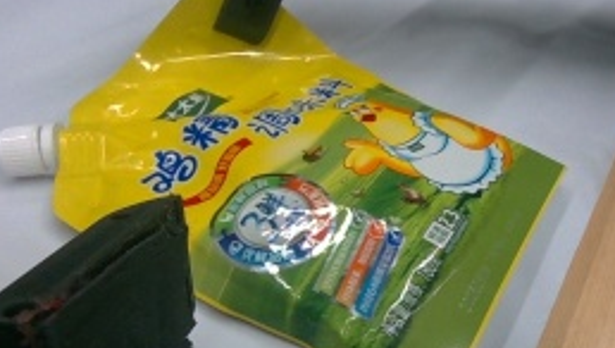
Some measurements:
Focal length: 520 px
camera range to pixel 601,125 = 261 millimeters
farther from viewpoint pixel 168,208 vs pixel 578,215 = pixel 578,215
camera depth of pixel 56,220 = 215 millimeters
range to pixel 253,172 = 200 millimeters
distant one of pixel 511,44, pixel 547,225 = pixel 511,44
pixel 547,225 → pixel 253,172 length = 123 millimeters
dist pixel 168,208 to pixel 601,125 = 255 millimeters
